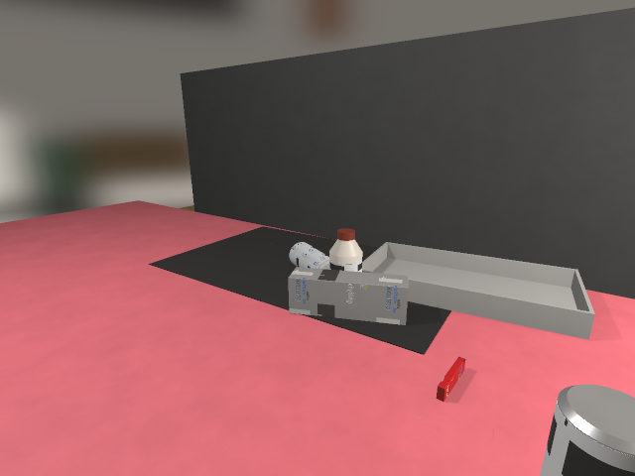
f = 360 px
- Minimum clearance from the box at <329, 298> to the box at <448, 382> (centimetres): 10.8cm
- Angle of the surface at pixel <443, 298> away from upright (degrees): 0 deg
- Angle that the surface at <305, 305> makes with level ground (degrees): 90 deg
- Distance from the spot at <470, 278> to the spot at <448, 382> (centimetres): 35.0cm
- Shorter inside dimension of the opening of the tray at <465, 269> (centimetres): 17.5cm
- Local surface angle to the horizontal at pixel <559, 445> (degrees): 90 deg
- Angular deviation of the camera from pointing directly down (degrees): 73 deg
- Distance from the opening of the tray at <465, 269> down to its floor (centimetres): 3.5cm
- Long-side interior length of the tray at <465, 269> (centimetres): 34.5cm
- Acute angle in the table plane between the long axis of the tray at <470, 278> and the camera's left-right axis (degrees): 28 deg
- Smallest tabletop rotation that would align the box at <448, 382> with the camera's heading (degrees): 39 deg
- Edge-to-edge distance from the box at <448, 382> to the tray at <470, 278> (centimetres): 15.0cm
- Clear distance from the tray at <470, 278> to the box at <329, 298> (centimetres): 3.7cm
